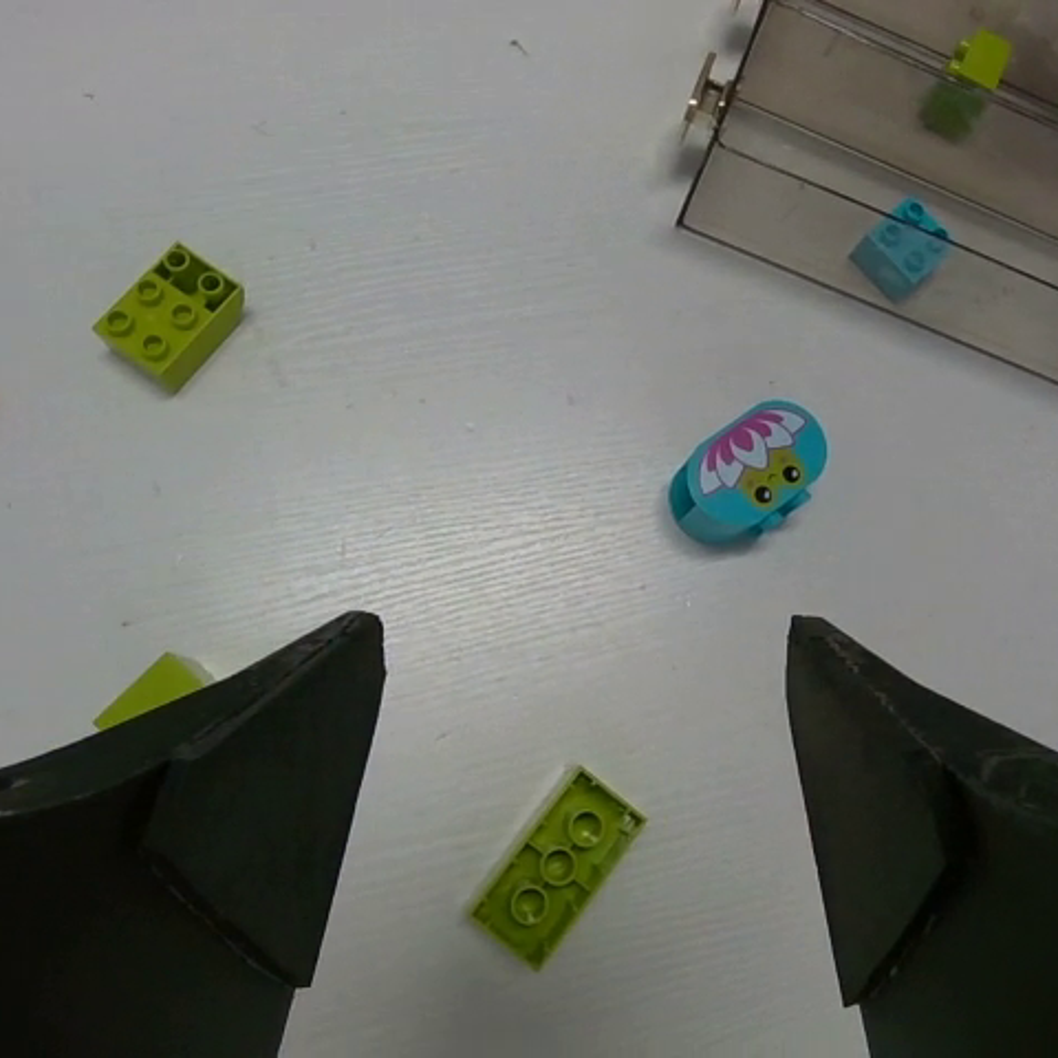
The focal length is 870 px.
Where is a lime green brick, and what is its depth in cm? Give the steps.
Pixel: (179, 309)
Edges: (133, 362), (219, 271)
Size in pixels = sqrt((219 - 133)^2 + (362 - 271)^2) = 125 px
Real size ≈ 4.7 cm
Distance = focal length * real size / size in pixels = 870 * 4.7 / 125 = 32.7 cm
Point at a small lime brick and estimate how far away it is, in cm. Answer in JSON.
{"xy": [170, 677], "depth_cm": 28.7}
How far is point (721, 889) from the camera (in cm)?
33.2
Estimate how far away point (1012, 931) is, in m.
0.065
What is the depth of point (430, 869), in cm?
31.6
